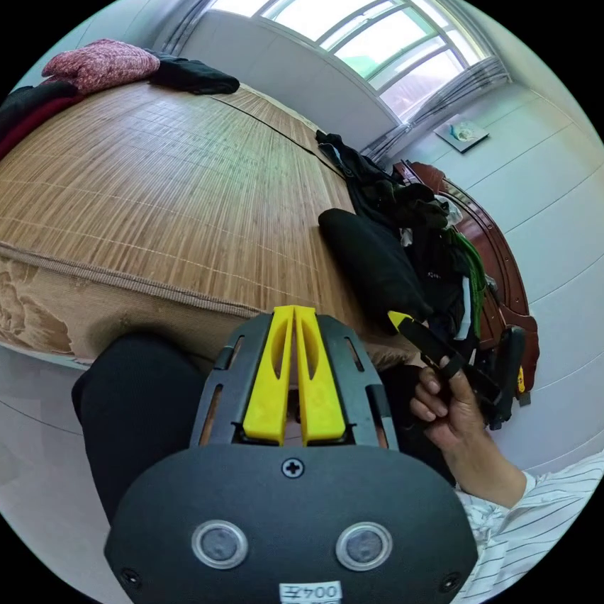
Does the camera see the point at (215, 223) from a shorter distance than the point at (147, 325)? No
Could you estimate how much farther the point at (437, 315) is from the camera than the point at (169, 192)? Roughly 0.867 m farther from the camera.
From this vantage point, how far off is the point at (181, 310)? 0.340 m, roughly.
